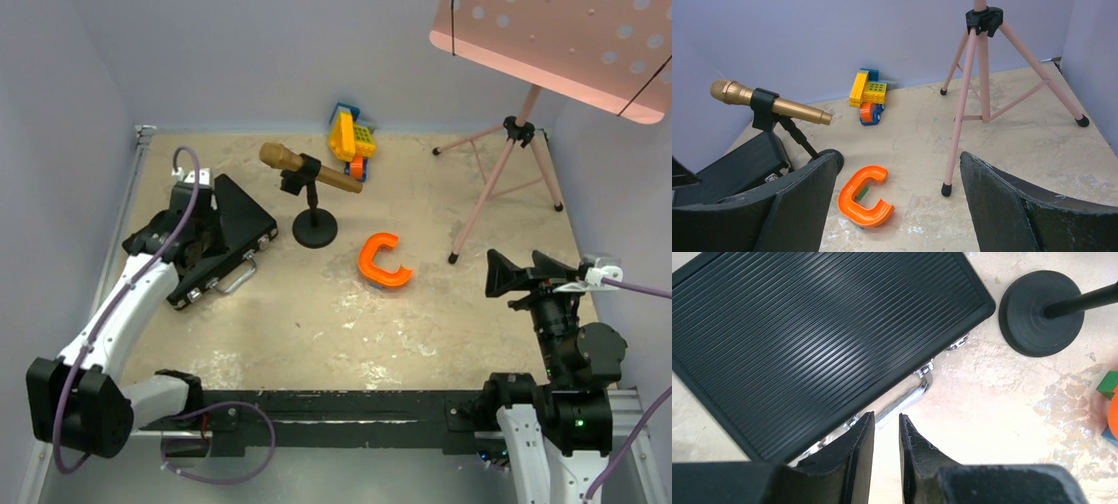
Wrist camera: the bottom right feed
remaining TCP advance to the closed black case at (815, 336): 4 inches
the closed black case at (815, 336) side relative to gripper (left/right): left
